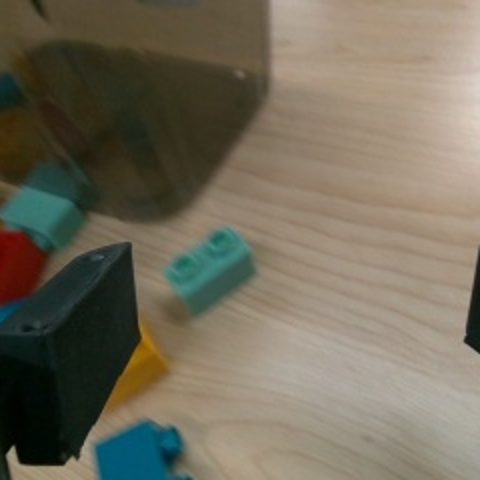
What is the longest dimension of the teal brick located at column 213, row 269?
A: 3.1 centimeters
B: 4.6 centimeters
Answer:
A
Tell me the width of the teal brick located at column 213, row 269 in the real world.
A: 1.1 centimeters
B: 4.4 centimeters
C: 2.2 centimeters
D: 8.9 centimeters
Answer:
C
